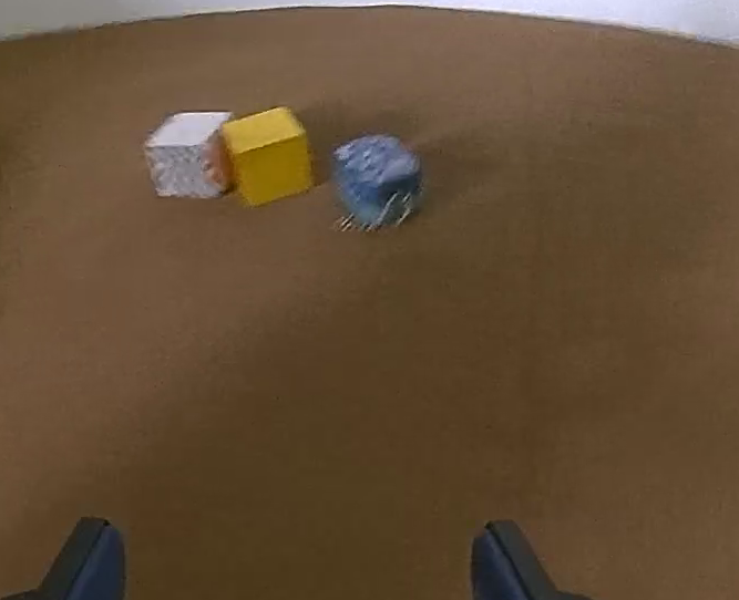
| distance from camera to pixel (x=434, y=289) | 26.5cm |
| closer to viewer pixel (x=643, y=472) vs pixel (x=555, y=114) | Pixel (x=643, y=472) |
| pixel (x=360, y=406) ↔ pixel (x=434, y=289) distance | 6.2cm |
